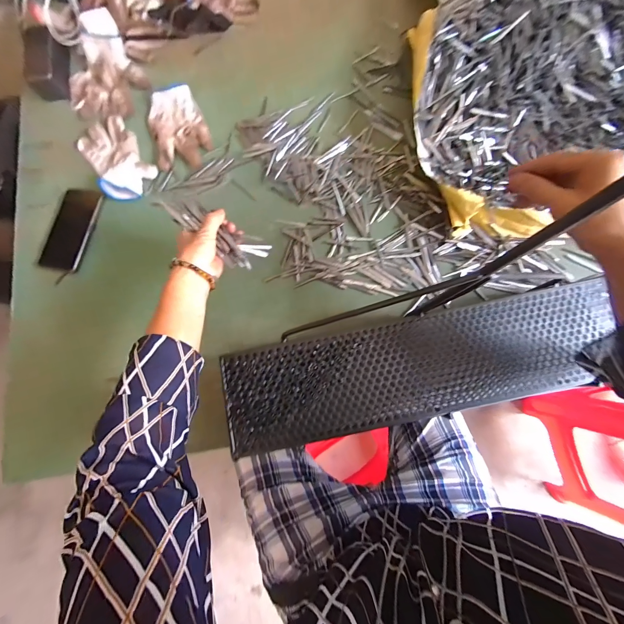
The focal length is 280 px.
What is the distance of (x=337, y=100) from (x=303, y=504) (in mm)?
770

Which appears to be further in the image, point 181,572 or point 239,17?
point 239,17

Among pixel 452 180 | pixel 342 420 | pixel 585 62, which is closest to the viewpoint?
pixel 342 420

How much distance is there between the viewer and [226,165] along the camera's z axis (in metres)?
0.544

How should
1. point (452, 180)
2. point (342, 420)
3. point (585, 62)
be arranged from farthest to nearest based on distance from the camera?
point (585, 62), point (452, 180), point (342, 420)

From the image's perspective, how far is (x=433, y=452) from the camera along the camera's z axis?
48.7 cm

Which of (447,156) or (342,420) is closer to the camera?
(342,420)

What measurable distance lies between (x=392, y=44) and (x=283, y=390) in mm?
784

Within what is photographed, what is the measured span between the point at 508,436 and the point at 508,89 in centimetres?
106.5

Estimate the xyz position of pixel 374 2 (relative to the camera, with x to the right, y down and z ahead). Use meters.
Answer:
(0.141, -0.705, 0.632)

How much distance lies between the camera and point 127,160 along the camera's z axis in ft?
1.726

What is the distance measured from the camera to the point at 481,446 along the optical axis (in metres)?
1.014

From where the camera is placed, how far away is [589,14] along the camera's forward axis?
19.51 inches

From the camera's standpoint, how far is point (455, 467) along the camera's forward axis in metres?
0.470

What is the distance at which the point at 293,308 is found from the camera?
480 mm

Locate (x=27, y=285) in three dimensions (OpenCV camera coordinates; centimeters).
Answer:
(-50.5, -4.7, 49.3)

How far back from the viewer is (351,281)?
493 millimetres

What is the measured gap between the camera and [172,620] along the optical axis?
0.151 meters

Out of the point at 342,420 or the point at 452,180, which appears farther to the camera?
the point at 452,180

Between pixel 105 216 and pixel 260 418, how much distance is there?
479 mm

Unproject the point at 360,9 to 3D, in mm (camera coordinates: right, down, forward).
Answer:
(111, -690, 633)

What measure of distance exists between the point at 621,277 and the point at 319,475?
0.506m

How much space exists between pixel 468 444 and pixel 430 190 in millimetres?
471
